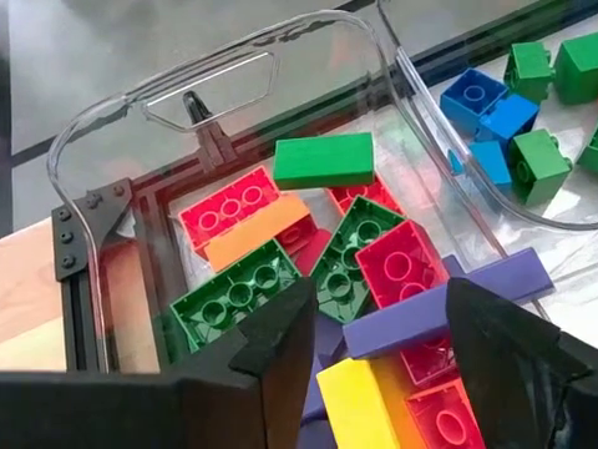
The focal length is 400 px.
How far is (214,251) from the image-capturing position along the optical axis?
245 mm

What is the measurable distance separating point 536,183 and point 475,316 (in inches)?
6.71

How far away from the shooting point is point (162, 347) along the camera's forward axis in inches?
9.72

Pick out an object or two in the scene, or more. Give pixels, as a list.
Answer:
- clear bin (118, 149)

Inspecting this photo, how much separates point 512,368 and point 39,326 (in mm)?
315

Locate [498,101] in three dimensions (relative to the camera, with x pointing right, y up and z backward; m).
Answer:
(0.125, 0.077, -0.242)

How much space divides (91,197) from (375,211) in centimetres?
20.4

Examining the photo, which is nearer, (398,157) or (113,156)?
(398,157)

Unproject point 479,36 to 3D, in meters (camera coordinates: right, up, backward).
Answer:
(0.135, 0.141, -0.291)

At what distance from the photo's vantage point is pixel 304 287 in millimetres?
97

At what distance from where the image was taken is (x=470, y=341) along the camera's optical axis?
0.280ft

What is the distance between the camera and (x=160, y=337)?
0.250 meters

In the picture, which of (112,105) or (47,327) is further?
(47,327)

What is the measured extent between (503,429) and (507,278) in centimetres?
7.4

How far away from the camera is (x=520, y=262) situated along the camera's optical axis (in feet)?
0.445

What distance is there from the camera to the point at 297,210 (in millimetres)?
241

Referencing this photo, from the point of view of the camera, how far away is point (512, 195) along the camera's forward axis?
23.3 centimetres

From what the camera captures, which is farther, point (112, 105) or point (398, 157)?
point (398, 157)
